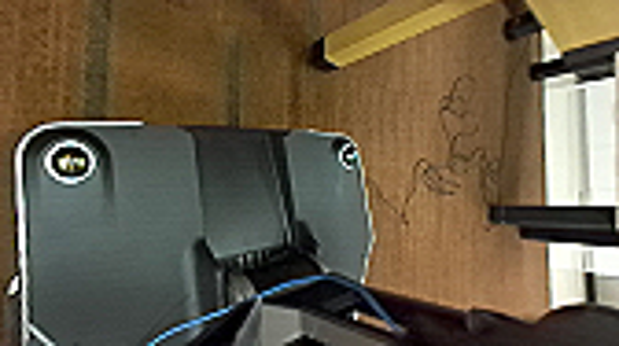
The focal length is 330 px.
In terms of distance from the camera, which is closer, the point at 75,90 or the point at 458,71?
the point at 75,90

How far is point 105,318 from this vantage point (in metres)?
0.45

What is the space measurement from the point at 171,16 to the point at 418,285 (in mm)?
1351

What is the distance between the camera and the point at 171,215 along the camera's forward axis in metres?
0.51

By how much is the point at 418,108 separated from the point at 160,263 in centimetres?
133.9

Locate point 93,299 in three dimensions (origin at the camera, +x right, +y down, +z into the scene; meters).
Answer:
(-0.285, 0.169, 0.443)

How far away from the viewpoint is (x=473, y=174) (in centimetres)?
187.0

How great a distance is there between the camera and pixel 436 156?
5.321 feet

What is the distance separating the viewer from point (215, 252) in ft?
1.88

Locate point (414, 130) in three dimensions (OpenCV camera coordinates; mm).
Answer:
(474, -191, 1500)

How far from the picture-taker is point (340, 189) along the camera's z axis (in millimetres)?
765

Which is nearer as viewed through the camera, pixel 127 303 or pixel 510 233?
pixel 127 303

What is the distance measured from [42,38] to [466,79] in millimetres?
1880

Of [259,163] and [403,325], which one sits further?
[259,163]

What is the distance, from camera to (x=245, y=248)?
0.61m

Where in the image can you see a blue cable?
(285,288)

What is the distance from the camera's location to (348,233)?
0.76m

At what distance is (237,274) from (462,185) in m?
1.57
